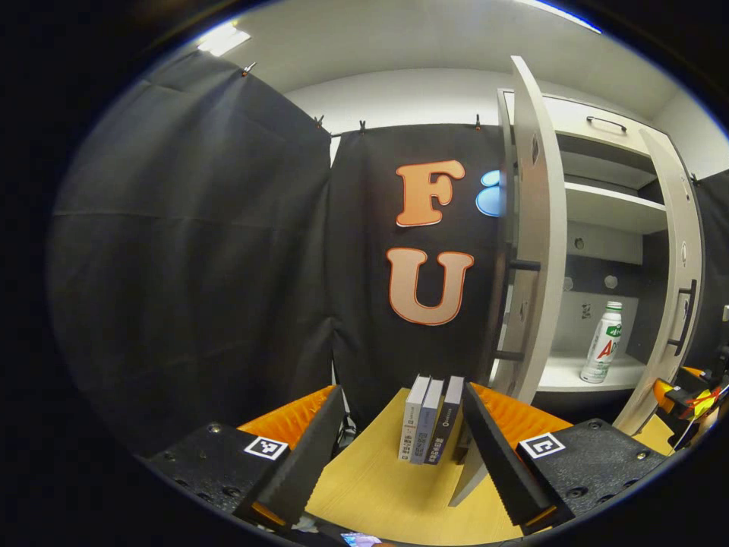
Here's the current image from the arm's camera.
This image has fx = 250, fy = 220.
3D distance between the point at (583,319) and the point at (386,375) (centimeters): 76
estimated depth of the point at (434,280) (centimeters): 84
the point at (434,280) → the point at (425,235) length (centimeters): 20
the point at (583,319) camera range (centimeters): 48
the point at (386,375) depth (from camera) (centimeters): 90
